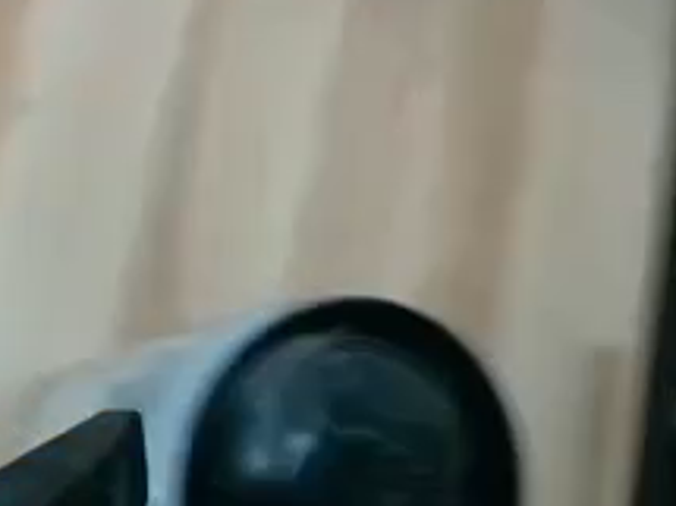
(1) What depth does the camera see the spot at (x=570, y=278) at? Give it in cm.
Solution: Its depth is about 35.4cm.
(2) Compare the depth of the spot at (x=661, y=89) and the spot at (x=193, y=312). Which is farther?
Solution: That would be the spot at (x=661, y=89).
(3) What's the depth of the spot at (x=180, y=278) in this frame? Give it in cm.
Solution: I'd estimate 29.6cm.
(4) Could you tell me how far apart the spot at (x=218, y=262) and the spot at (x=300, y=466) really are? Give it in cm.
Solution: About 16.7cm apart.
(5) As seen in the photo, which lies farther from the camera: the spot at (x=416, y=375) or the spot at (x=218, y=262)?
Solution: The spot at (x=218, y=262), it's more distant.
